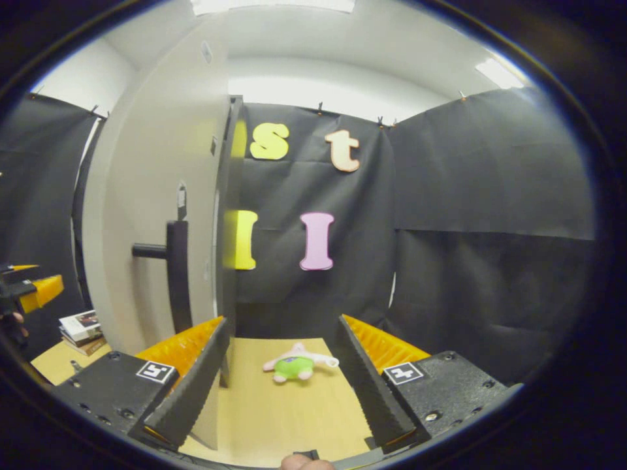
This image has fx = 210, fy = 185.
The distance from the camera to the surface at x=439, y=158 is 71cm.
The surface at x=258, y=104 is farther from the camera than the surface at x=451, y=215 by 15cm.
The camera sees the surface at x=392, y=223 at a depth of 92cm.
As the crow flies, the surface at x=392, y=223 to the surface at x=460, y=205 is 34cm.
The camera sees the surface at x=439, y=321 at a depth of 68cm.
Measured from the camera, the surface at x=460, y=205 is 65cm away.
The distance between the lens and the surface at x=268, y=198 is 81cm.
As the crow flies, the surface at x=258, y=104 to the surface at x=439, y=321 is 139cm.
